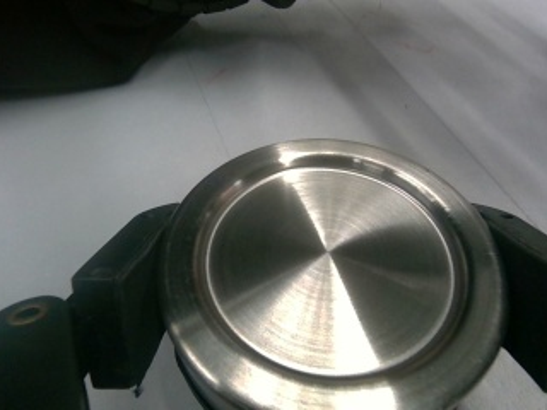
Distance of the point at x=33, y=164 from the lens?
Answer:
Roughly 15.4 centimetres.
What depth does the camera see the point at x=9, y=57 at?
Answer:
Roughly 16.7 centimetres.
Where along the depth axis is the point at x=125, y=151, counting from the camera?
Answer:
Roughly 15.7 centimetres.
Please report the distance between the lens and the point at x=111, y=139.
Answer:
Roughly 16.0 centimetres.
